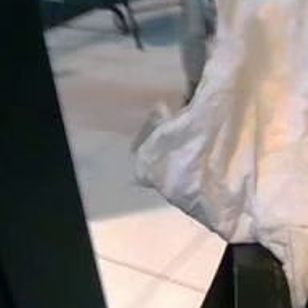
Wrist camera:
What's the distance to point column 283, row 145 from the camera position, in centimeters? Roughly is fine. Around 11 cm.
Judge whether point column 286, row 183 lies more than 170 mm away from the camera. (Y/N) N
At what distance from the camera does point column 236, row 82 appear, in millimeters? I'd estimate 115 mm.
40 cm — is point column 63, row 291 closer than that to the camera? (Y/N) N
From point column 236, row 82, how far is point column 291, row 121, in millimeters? About 12 mm.
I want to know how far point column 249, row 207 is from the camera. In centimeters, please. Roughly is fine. 10 cm or so.
